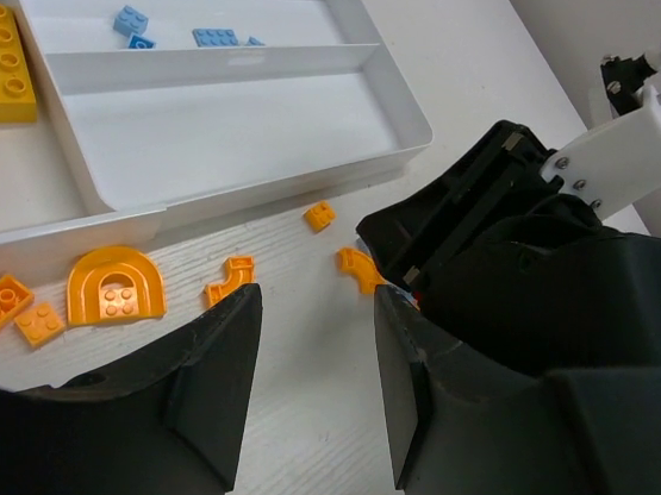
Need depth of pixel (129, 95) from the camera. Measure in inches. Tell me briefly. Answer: Estimated at 11.7 inches.
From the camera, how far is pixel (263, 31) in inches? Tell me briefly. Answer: Depth: 14.9 inches.
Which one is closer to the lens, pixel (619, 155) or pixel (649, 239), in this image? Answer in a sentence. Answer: Pixel (649, 239) is nearer the lens.
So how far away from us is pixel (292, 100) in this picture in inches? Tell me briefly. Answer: Approximately 14.4 inches.
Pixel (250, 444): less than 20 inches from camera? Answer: Yes.
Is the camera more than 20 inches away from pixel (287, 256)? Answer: No.
